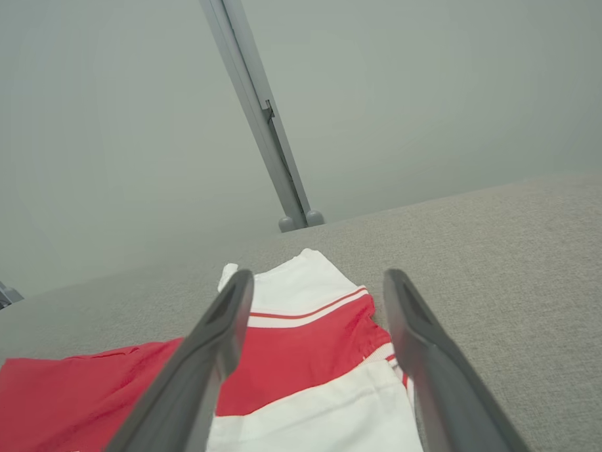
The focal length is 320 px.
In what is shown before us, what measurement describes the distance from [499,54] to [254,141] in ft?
1.627

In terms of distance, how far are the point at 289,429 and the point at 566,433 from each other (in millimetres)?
157

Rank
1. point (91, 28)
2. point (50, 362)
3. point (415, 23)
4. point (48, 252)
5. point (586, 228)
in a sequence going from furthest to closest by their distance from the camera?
1. point (48, 252)
2. point (91, 28)
3. point (415, 23)
4. point (50, 362)
5. point (586, 228)

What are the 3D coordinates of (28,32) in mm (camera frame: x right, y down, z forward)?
(-536, -381, 659)

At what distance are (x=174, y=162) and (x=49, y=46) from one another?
0.314m

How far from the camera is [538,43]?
0.567 m

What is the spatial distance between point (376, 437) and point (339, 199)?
62.2 centimetres

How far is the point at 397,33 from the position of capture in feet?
1.940

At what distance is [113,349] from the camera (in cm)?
32.9

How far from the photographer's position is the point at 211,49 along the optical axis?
0.645m

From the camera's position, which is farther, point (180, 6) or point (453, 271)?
point (180, 6)

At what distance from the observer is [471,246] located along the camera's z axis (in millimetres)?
312

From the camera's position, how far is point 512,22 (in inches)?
21.97

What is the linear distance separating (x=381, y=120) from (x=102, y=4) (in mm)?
565

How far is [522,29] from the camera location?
56.0 centimetres

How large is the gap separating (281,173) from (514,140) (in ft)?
1.622

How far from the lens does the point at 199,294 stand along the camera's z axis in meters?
0.376

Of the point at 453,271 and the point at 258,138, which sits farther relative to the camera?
the point at 258,138

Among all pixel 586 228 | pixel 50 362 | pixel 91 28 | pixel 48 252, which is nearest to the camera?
pixel 586 228

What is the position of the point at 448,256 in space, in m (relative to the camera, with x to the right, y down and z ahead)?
(0.143, 0.030, 0.308)

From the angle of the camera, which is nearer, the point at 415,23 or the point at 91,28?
the point at 415,23

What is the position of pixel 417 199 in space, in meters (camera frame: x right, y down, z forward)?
(0.268, -0.061, 0.741)

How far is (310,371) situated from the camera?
223mm
